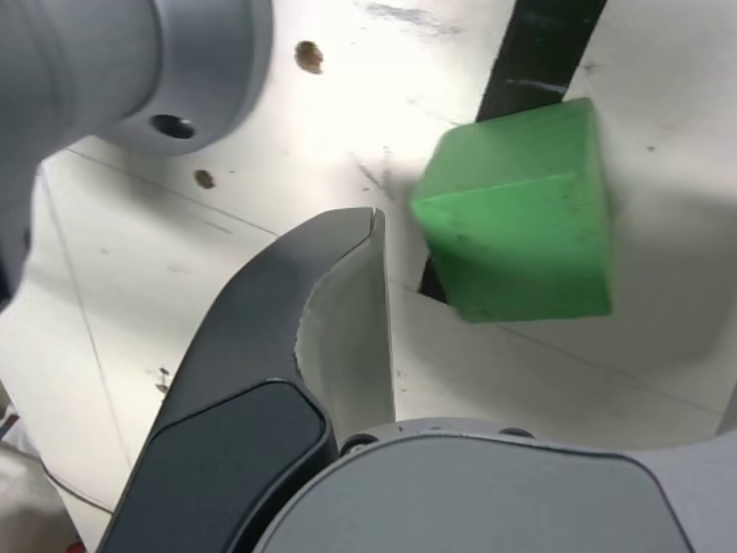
- What distance separates the surface at (61,217) from the camera, in cm?
- 24.6 cm
- What distance separates the black strip at (553,23) from the camera, in cm?
- 12.3 cm
- What distance separates the green block at (519,213) from the camera, in cm?
- 11.3 cm
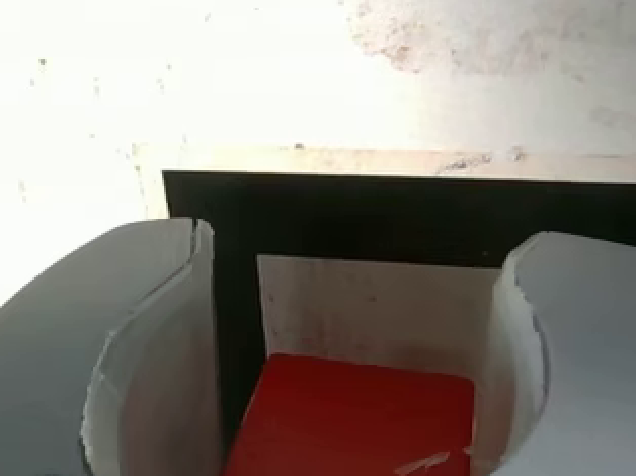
- What distance separates the surface at (545,209) from the camera, in cm?
- 14.7 cm
- What distance separates the surface at (452,102) from the camera, in cm?
- 14.1 cm
- What distance separates the surface at (632,154) from the camera, in cm?
- 14.0 cm
